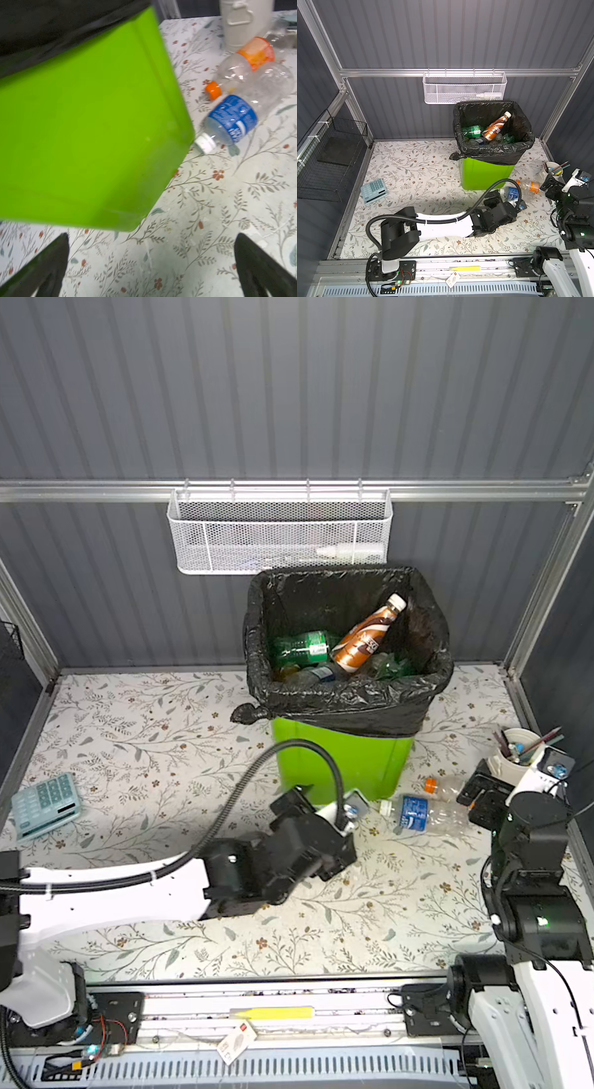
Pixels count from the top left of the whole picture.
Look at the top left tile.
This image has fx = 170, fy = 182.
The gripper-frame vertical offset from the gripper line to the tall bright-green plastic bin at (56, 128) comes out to 3.9 centimeters up.
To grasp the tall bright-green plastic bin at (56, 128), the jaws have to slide left.
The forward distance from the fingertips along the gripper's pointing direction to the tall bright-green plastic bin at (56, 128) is 7.0 centimeters.
